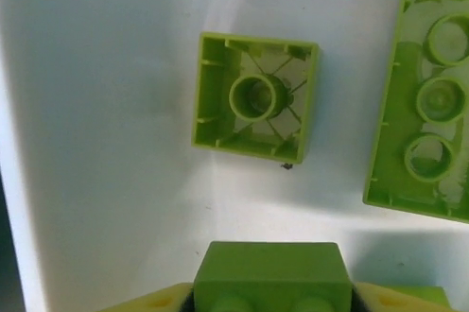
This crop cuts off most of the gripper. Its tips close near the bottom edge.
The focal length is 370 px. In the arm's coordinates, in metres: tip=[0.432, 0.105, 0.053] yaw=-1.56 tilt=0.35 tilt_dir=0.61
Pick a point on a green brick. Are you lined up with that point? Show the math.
Green brick: pixel (272, 296)
Going straight down, the gripper lands at: (273, 301)
Error right in the picture: about 0.003 m
Error up in the picture: about 0.010 m
Picture right, in the arm's axes = (cos(yaw), sin(yaw)) = (cos(-1.56), sin(-1.56)) = (0.011, -1.000)
Picture up, in the arm's axes = (-sin(yaw), cos(yaw)) = (1.000, 0.011)
Move = error right * picture right + error up * picture up = 0.003 * (0.011, -1.000) + 0.010 * (1.000, 0.011) = (0.010, -0.003) m
Target = tip + move = (0.432, 0.105) + (0.010, -0.003) = (0.442, 0.102) m
Distance to move = sqrt(0.010^2 + (-0.003)^2) = 0.010 m
Lined up (within 0.02 m)? 0.010 < 0.02, so yes
